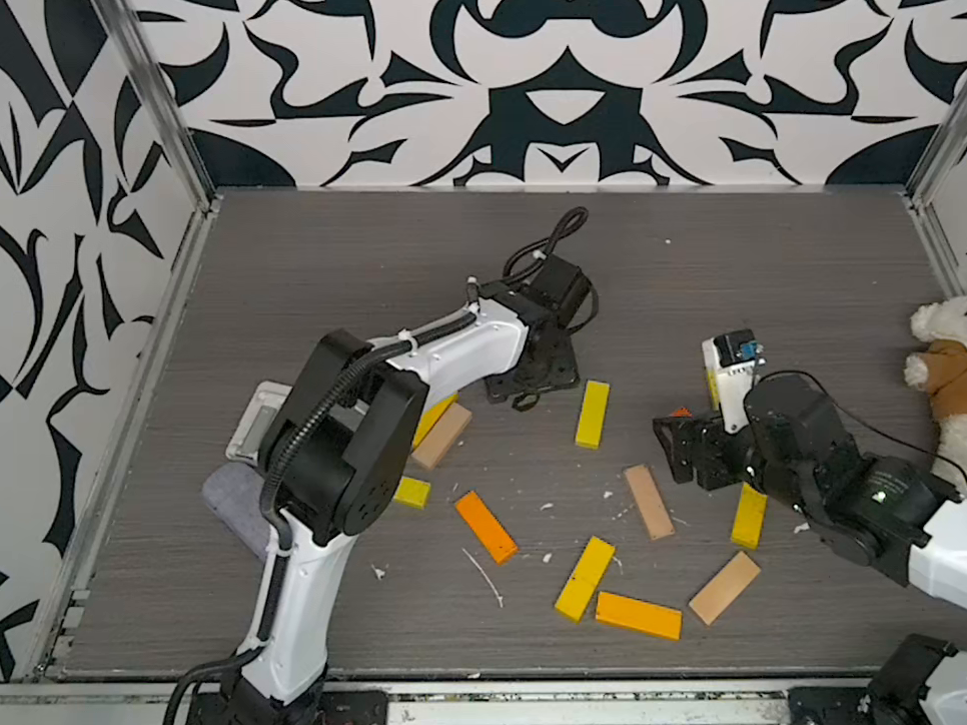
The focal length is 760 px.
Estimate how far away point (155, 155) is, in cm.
115.1
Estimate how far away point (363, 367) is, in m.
0.58
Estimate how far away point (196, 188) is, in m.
1.23
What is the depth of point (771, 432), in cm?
61.1
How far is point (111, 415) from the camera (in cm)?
102.9
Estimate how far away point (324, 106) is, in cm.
114.6
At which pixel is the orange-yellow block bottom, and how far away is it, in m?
(654, 618), 0.819 m
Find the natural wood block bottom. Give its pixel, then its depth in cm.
(714, 600), 82.9 cm
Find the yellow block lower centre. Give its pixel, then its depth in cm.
(597, 555), 86.3 cm
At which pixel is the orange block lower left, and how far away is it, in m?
(473, 509), 0.896 m
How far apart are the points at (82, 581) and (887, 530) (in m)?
0.86
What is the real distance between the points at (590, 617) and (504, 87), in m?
0.73
